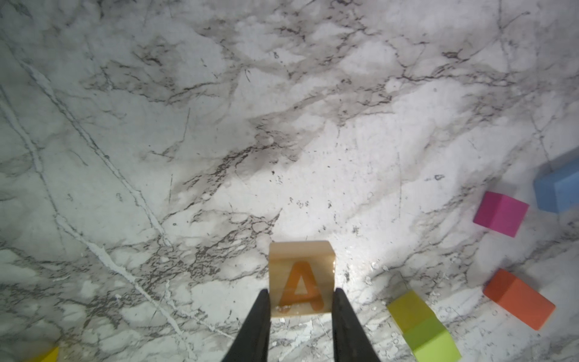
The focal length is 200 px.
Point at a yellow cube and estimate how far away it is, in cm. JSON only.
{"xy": [302, 261], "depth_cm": 8.9}
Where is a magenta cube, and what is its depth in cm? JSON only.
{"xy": [501, 211], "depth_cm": 17.4}
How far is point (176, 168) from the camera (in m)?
0.156
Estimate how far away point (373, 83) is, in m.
0.160
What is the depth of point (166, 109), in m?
0.148
